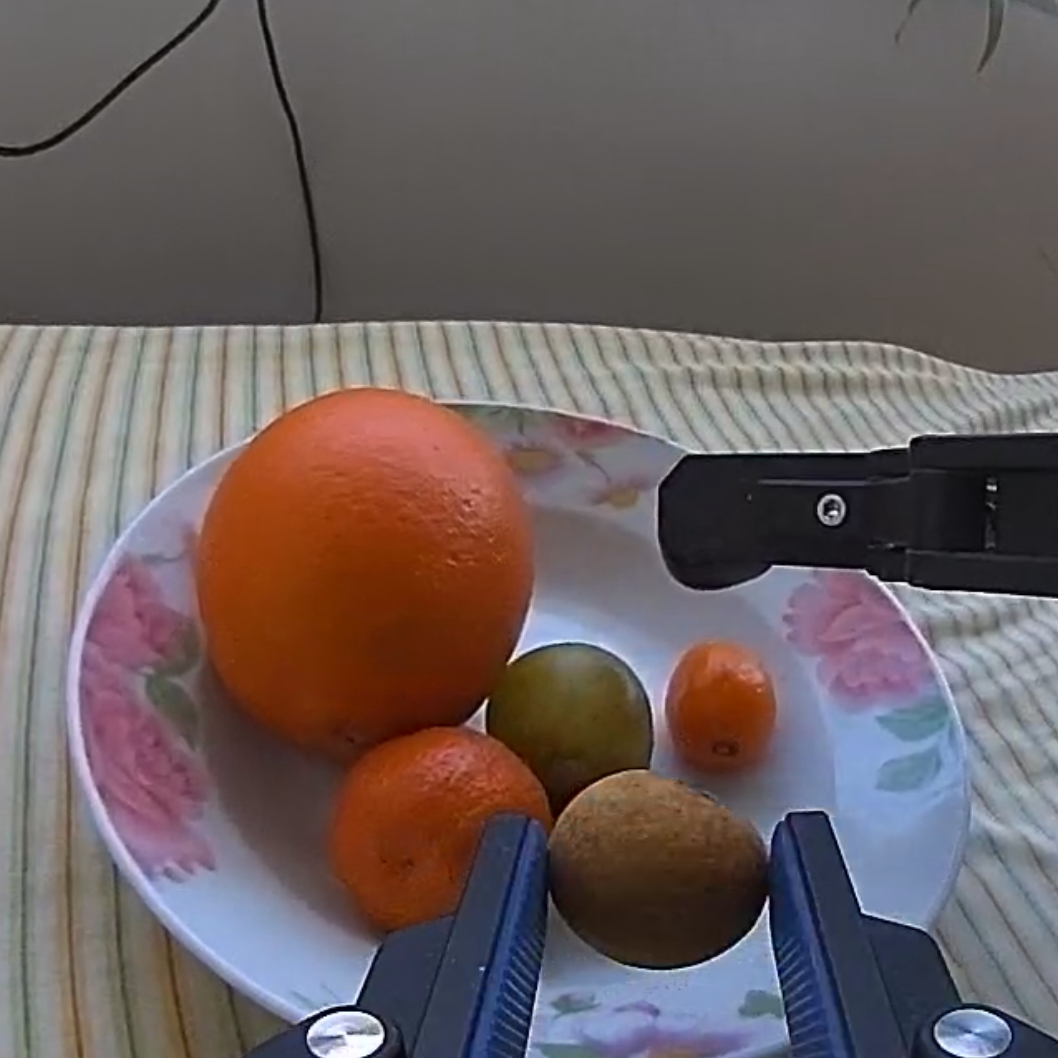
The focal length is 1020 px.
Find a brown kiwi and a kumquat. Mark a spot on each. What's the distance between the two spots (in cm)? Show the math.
Brown kiwi: at (659, 868), depth ≈ 11.8 cm
Kumquat: at (722, 707), depth ≈ 20.9 cm
Difference in the image plane ≈ 1.5 cm
Depth difference = 20.9 − 11.8 = 9.1 cm
Straight-line distance = √(difference in the image plane² + depth difference²) = √(1.5² + 9.1²) = 9.2 cm
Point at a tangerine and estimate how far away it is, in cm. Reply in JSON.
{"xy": [431, 823], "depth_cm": 15.2}
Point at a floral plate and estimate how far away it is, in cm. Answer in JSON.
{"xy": [133, 740], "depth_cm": 15.7}
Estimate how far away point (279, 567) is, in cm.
16.2
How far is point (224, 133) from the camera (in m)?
0.434
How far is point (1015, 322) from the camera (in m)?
0.689
